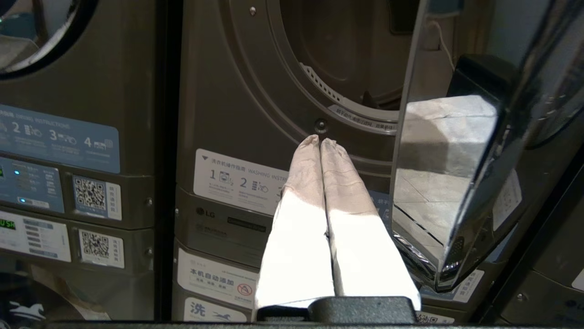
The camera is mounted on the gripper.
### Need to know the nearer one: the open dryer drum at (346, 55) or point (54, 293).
Point (54, 293) is closest.

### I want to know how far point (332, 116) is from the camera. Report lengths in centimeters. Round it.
That's 49 cm.

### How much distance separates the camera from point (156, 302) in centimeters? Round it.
It's about 76 cm away.

